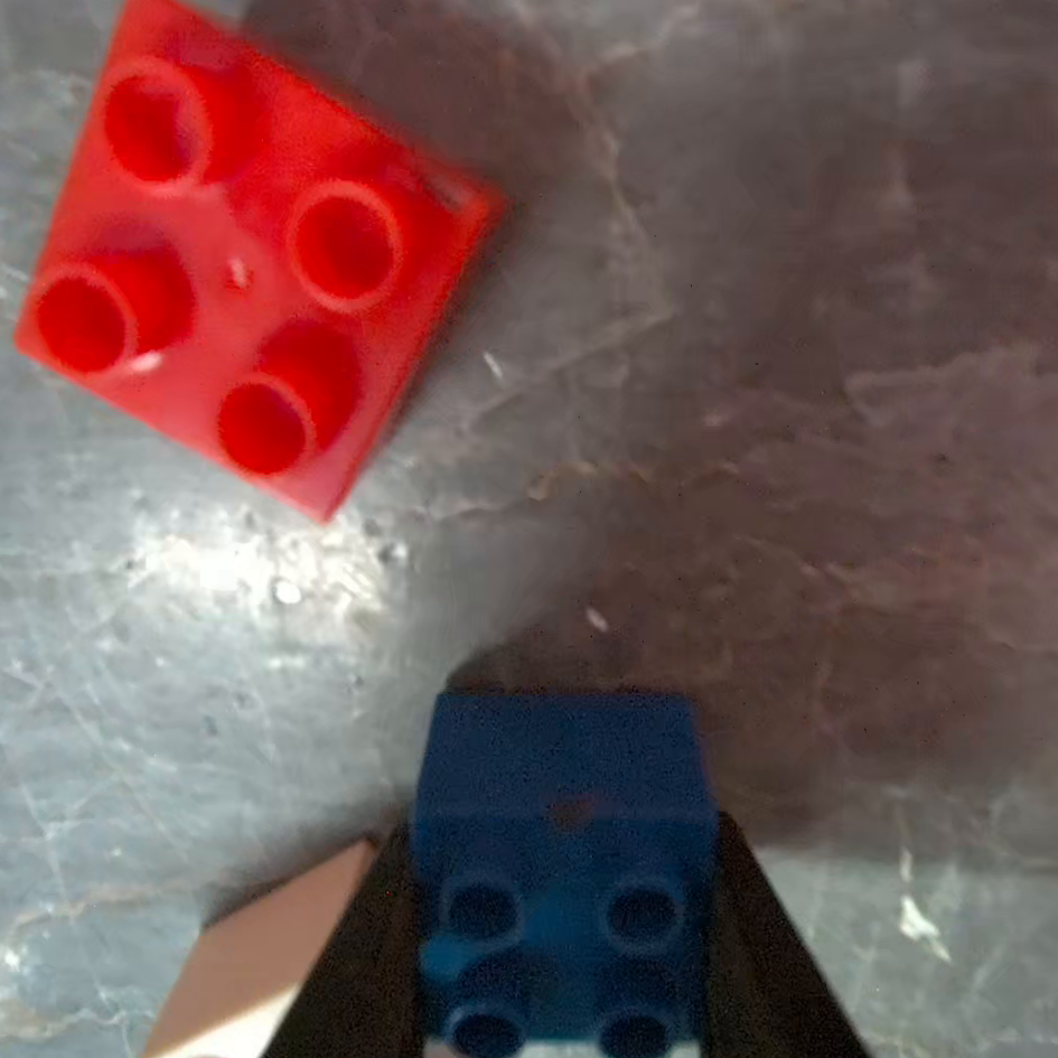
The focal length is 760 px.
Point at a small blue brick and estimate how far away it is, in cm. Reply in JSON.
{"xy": [561, 836], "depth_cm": 7.7}
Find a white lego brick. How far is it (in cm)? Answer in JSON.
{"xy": [247, 963], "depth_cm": 9.8}
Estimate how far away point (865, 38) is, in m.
0.074
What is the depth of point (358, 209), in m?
0.063
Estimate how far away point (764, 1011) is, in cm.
6.8
